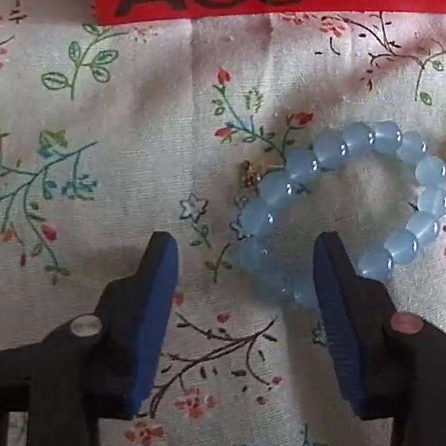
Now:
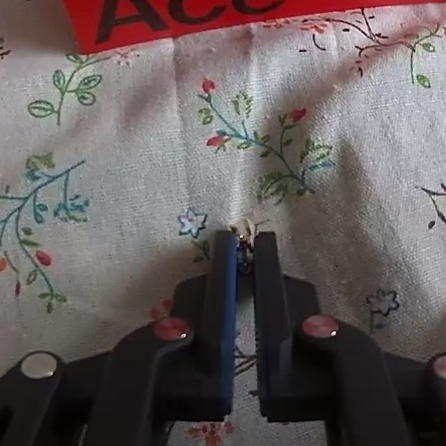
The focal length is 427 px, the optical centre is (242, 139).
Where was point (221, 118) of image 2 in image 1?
[232, 111]
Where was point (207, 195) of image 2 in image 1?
[209, 182]
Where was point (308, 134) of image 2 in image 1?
[312, 138]
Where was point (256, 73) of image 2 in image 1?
[270, 71]
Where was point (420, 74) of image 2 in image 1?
[424, 91]
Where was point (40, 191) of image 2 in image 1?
[51, 168]
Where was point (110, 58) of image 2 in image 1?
[127, 33]
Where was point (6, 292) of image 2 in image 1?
[11, 262]
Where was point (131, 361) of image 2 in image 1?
on the gripper
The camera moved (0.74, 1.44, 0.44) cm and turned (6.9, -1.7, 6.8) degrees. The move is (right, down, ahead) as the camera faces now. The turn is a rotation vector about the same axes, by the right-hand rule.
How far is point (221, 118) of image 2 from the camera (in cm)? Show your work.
Same point in image 1: (232, 111)
Lens distortion: small
With the camera's turn undone = (232, 111) rotated by (-6.9, 1.7, -6.8) degrees = (244, 163)
Shift in y = 163 - 118 = 45 px
Pixels from centre = 163 - 139 = 24 px
Depth = (focal length × move down - pixels from centre × move ahead) / shift = (427 × 1.44 - 24 × 0.44) / 45 = (614.88 - 10.56) / 45 = 604.32 / 45 = 13.4 cm
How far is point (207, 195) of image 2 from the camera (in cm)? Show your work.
Same point in image 1: (209, 182)
Lens distortion: small
With the camera's turn undone = (209, 182) rotated by (-6.9, 1.7, -6.8) degrees = (230, 238)
Shift in y = 238 - 195 = 43 px
Pixels from centre = 238 - 139 = 99 px
Depth = (focal length × move down - pixels from centre × move ahead) / shift = (427 × 1.44 - 99 × 0.44) / 43 = (614.88 - 43.56) / 43 = 571.32 / 43 = 13.3 cm
